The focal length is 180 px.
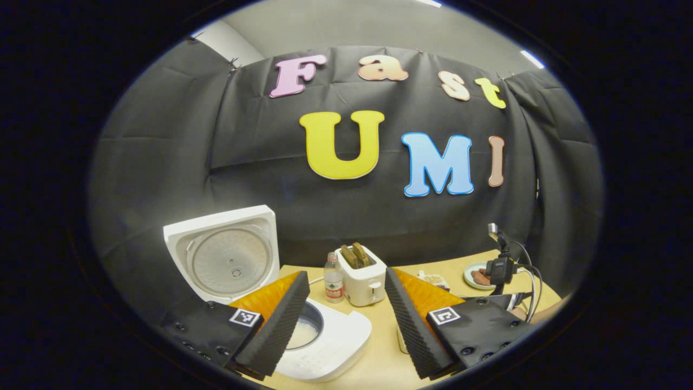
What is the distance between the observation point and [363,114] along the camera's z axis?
0.649 m

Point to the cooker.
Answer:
(325,346)

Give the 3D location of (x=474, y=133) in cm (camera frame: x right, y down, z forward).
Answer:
(63.1, -37.0, 62.2)

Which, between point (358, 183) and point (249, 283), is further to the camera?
point (358, 183)

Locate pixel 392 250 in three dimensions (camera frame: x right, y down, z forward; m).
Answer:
(0.222, 0.279, 0.774)

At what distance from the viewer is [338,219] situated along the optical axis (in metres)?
0.742

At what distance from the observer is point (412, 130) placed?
0.669 metres

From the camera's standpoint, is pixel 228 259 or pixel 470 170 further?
pixel 470 170

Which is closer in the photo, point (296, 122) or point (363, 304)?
point (363, 304)

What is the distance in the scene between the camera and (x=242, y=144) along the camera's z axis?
2.166ft

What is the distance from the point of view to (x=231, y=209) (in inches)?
27.21

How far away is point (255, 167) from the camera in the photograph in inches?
26.70

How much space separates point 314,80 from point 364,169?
56.2cm

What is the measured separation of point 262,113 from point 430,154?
0.806m

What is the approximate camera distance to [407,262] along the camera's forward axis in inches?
30.83

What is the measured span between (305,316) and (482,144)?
109.3cm

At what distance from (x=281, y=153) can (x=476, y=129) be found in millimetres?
948

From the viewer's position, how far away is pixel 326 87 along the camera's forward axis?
0.641 metres
